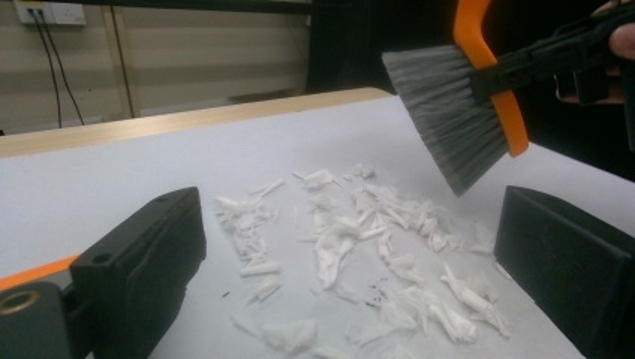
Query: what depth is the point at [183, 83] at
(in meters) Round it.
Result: about 1.43 m
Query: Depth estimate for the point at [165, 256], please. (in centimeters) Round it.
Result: about 7 cm
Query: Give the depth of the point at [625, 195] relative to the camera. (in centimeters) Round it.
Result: about 41 cm
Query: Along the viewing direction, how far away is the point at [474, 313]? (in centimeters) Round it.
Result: about 23 cm
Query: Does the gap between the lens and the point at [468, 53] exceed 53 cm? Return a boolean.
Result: false
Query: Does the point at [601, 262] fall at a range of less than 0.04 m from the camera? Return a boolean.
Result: false
